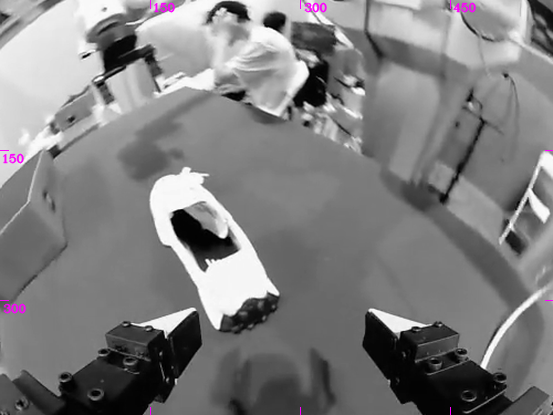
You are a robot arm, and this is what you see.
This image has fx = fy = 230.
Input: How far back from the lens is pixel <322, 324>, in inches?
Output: about 10.2 inches
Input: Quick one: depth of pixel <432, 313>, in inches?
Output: about 9.9 inches
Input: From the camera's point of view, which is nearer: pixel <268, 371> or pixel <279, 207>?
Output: pixel <268, 371>
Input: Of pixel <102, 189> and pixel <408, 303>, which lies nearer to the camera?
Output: pixel <408, 303>
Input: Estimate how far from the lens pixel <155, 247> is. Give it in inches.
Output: about 13.6 inches
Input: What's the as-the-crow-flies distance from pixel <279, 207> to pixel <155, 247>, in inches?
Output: about 8.7 inches
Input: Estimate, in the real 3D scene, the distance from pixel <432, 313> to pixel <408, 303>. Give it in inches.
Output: about 1.7 inches
